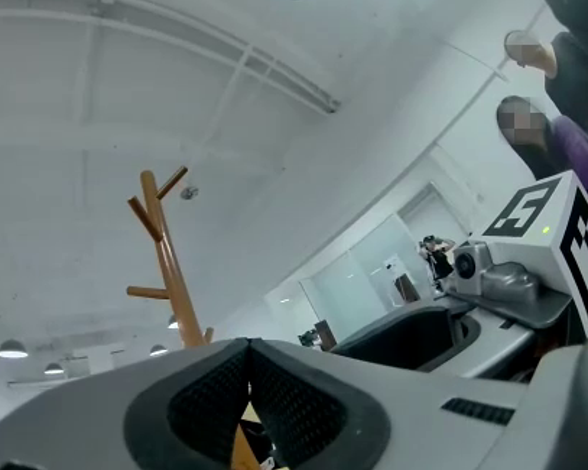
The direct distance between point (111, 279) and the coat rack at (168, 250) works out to 4.4 meters.
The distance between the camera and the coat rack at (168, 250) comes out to 0.3 meters.
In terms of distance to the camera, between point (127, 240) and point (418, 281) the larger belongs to point (418, 281).
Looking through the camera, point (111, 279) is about 3.3 meters away.
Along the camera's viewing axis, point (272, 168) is 3.3 meters out.
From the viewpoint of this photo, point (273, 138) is 2.9 meters away.
